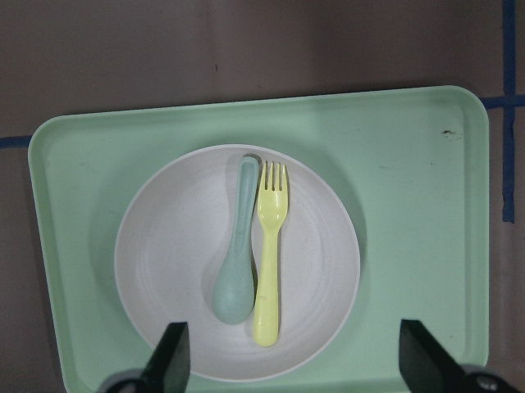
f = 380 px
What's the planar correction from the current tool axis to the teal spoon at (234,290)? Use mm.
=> The in-plane displacement from the gripper axis to the teal spoon at (234,290) amounts to 39 mm to the left and 38 mm down.
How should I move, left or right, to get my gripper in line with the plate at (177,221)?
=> Relative to my fingers, the plate at (177,221) is on my left.
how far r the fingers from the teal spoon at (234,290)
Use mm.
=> Measured from the fingertips, the teal spoon at (234,290) is 170 mm away.
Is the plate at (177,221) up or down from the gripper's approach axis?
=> To aim directly at the plate at (177,221), the end effector must shift, in its own frame, up.
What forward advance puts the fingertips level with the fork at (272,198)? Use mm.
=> To be level with the fork at (272,198), the gripper must still advance 157 mm.
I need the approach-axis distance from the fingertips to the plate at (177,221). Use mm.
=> Projected onto the approach axis, the distance from the fingertips to the plate at (177,221) comes to 163 mm.
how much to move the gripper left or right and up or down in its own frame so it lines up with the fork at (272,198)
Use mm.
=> To center the fork at (272,198) on the tool axis, the gripper moves 6 mm to the left and 41 mm up.
